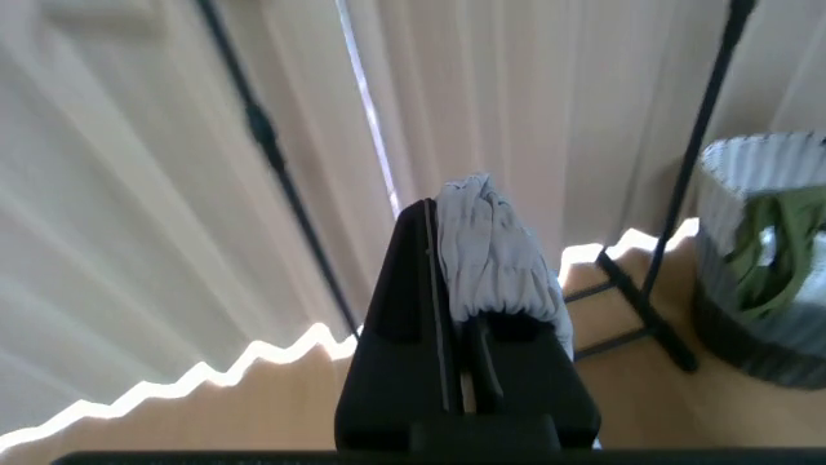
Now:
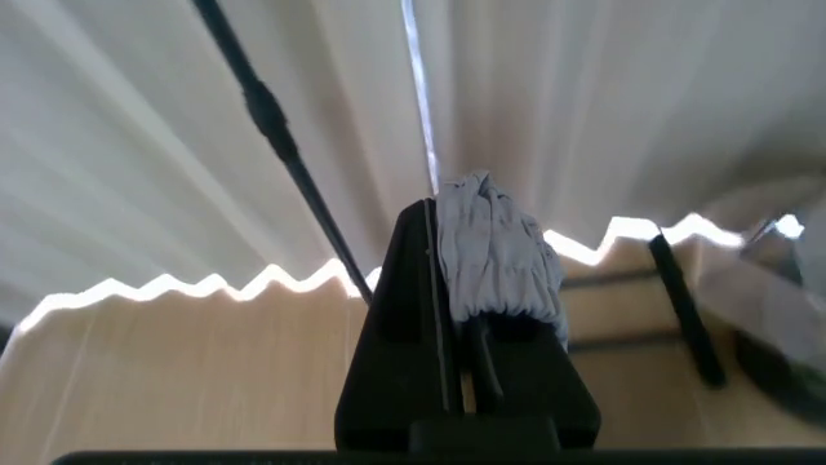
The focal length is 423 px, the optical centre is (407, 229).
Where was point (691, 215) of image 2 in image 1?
[627, 230]
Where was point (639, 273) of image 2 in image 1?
[597, 287]
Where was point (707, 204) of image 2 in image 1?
[633, 217]
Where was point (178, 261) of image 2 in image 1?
[164, 353]
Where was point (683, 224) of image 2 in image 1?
[623, 240]
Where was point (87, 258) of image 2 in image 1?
[61, 368]
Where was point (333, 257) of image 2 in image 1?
[316, 321]
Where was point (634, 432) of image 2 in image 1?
[633, 428]
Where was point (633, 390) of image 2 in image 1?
[620, 390]
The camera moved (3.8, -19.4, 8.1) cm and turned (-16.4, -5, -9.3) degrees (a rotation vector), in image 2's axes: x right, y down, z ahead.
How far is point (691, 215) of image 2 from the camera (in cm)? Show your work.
Same point in image 1: (627, 230)
Lens distortion: small
Corrected for the turn = (627, 230) rotated by (16.4, 5, 9.3) degrees = (691, 146)
Shift in y = 146 - 215 = -69 px
Pixels from centre = 146 - 229 = -83 px
Depth = (focal length * move down - pixels from centre * move ahead) / shift = (423 * (-19.4) - (-83) * 8.1) / (-69) = (-8206.2 - (-672.3)) / (-69) = -7533.9 / (-69) = 109.2 cm
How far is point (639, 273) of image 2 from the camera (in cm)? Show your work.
Same point in image 1: (597, 287)
Lens distortion: small
Corrected for the turn = (597, 287) rotated by (16.4, 5, 9.3) degrees = (639, 200)
Shift in y = 200 - 273 = -73 px
Pixels from centre = 200 - 229 = -29 px
Depth = (focal length * move down - pixels from centre * move ahead) / shift = (423 * (-19.4) - (-29) * 8.1) / (-73) = (-8206.2 - (-234.9)) / (-73) = -7971.3 / (-73) = 109.2 cm
